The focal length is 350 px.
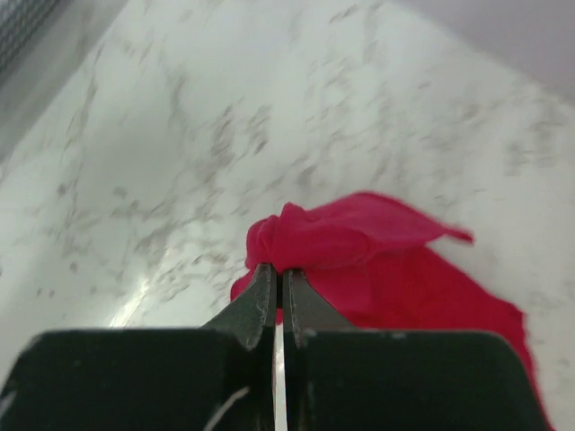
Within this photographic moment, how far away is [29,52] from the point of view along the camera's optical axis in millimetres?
393

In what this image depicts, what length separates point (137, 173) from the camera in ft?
1.271

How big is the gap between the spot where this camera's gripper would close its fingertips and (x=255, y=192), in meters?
0.256

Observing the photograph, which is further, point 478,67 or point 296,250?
point 478,67

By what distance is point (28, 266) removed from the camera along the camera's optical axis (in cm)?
36.2

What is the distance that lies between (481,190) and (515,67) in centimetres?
17.5

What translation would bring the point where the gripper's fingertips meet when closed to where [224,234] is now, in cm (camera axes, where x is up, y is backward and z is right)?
(0.0, -23.9, -6.6)

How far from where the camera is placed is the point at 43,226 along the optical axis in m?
0.369

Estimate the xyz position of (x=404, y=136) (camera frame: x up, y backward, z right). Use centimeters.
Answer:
(9.8, -42.7, 14.5)

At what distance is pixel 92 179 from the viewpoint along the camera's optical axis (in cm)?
38.1

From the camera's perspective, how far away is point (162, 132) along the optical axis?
0.397 metres

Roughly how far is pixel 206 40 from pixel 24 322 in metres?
0.367

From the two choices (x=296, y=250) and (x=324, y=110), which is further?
(x=324, y=110)

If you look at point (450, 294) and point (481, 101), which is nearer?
point (450, 294)

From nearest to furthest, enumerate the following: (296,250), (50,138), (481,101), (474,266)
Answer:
(296,250), (50,138), (474,266), (481,101)

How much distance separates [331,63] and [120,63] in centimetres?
24.8

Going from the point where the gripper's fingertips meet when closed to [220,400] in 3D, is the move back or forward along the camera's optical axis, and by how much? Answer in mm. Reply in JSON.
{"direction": "back", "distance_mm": 113}

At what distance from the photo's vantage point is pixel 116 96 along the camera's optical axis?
397mm

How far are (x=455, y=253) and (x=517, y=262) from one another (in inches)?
3.16

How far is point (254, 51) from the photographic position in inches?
16.62

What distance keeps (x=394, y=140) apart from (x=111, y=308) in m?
0.371

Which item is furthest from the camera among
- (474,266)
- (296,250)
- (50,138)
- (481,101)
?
(481,101)

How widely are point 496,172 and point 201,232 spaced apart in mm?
365

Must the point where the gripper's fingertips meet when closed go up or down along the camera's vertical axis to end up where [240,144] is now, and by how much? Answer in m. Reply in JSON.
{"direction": "up", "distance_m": 0.104}

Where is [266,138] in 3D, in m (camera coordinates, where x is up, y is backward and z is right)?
(0.090, -0.408, -0.023)

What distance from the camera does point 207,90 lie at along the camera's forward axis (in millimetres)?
409

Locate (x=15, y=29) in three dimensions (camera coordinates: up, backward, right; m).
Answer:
(0.191, -0.356, -0.275)
